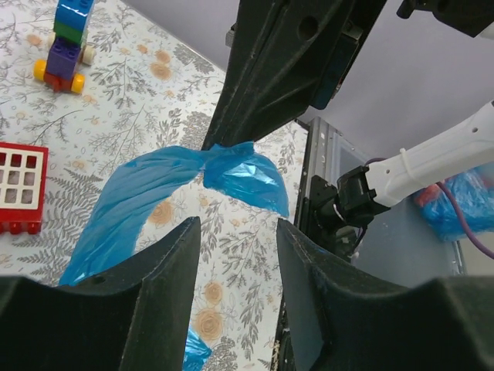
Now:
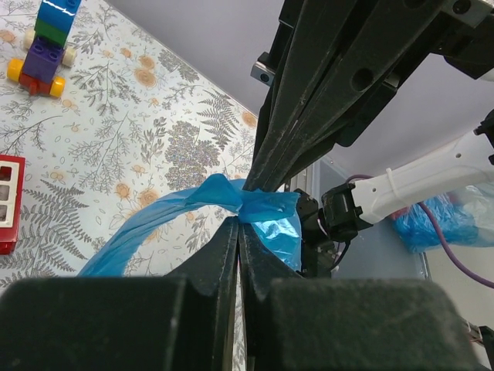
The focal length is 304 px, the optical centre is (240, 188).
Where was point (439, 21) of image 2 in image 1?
moved
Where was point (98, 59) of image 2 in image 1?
[116, 57]
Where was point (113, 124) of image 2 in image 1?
[130, 116]
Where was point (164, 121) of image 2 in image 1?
[178, 112]
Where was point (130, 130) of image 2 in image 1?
[146, 121]
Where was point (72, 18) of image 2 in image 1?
[85, 18]
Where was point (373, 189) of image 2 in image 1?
[387, 171]
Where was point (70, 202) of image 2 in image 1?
[90, 188]
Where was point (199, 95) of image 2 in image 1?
[214, 86]
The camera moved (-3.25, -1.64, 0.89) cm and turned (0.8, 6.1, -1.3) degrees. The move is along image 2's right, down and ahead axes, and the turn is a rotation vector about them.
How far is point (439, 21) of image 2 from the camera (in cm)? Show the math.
In image 1: it moved, so can't triangulate
Depth ≈ 13.5 cm
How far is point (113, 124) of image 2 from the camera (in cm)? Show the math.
In image 1: (130, 116)
Lens distortion: small
With the camera's turn undone = (130, 116) rotated by (-0.8, -6.1, 1.3) degrees = (94, 114)
Shift in x = 94 - 113 = -19 px
Pixels from centre = 94 - 240 = -146 px
Depth = (focal length × move right - pixels from centre × move ahead) / shift = (304 × (-3.25) - (-146) × 0.89) / (-19) = (-988 - (-129.94)) / (-19) = -858.06 / (-19) = 45.2 cm
